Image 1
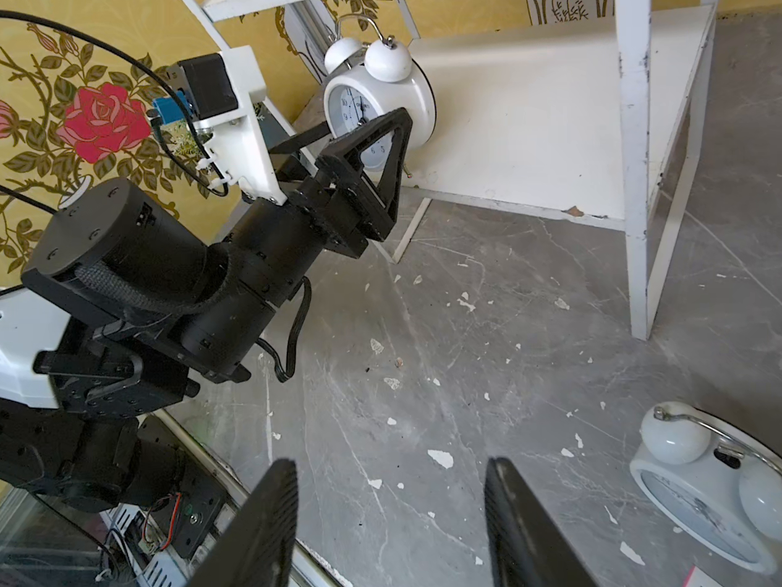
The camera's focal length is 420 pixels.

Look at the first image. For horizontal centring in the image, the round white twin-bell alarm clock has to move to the left.
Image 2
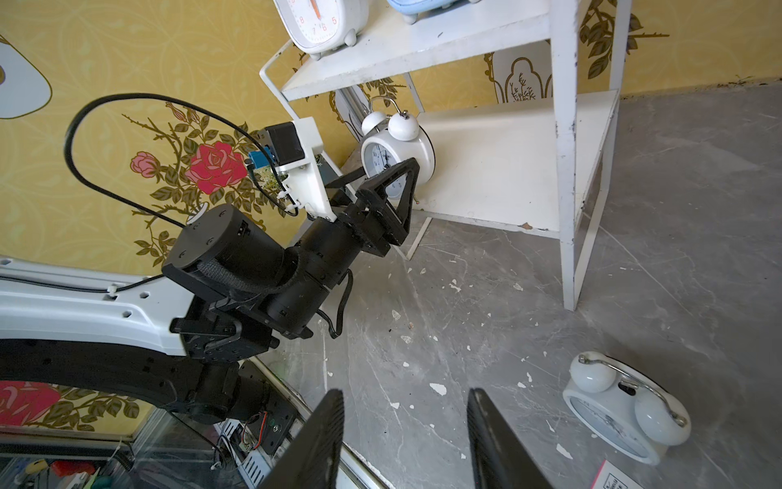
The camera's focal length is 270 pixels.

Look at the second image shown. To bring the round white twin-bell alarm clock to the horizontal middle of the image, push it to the left.
